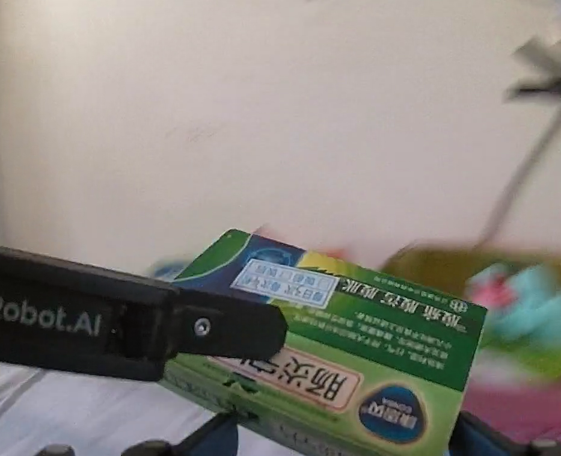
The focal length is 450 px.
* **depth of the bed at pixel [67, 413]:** 33 cm
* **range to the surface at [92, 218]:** 73 cm
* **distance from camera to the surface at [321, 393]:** 11 cm
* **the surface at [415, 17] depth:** 48 cm
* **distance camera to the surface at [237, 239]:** 17 cm
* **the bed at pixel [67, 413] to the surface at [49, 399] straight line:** 4 cm
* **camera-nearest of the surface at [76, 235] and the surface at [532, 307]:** the surface at [532, 307]
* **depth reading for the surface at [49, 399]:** 35 cm
